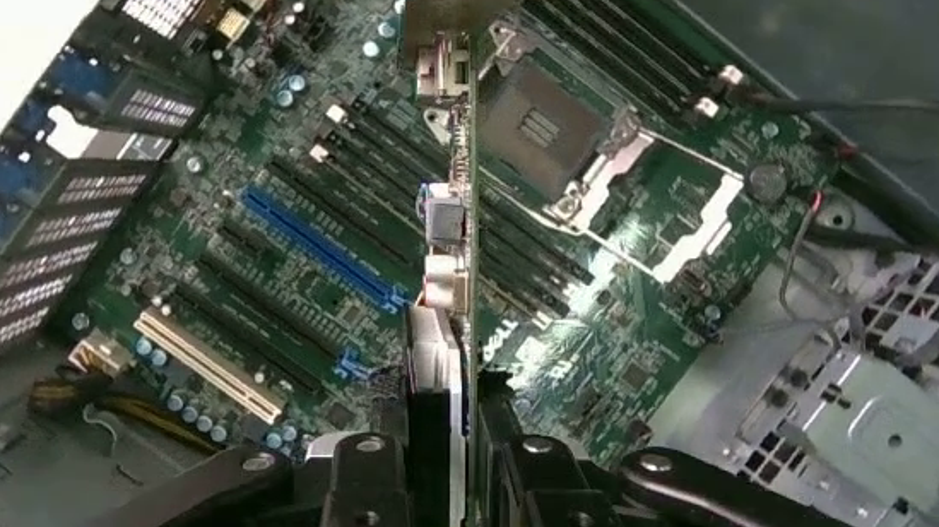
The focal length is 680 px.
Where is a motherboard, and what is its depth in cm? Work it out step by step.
Location: (257, 283)
Edge pixels: (198, 45), (672, 389)
Size in pixels = √((672 - 198)² + (389 - 45)²) = 586 px
True size ≈ 30.2 cm
Depth = focal length × true size / size in pixels = 680 × 30.2 / 586 = 35.0 cm
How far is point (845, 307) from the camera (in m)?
0.371
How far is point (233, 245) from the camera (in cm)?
33.8
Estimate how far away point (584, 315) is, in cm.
35.3
